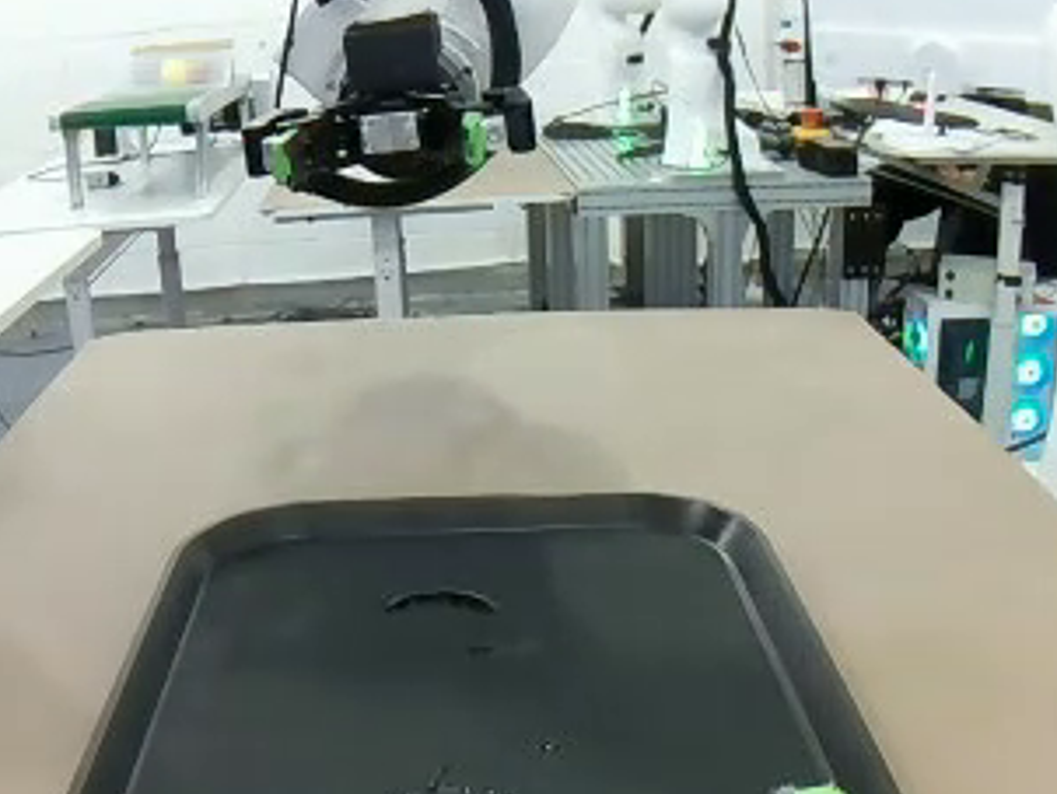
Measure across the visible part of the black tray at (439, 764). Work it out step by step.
True span ≈ 26.6 cm
Opposite edges: (76, 791), (885, 771)
Span in the image = sqrt((885 - 76)^2 + (791 - 771)^2) = 809 px
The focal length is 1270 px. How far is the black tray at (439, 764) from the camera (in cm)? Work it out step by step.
Distance from the camera = focal length * true span / span in the image = 1270 * 26.6 / 809 = 41.8 cm
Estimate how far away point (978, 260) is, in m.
2.469
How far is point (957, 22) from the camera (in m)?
2.167
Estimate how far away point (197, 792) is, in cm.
42.3
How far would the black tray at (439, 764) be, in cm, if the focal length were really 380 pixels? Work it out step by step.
Distance from the camera = focal length * true span / span in the image = 380 * 26.6 / 809 = 12.5 cm
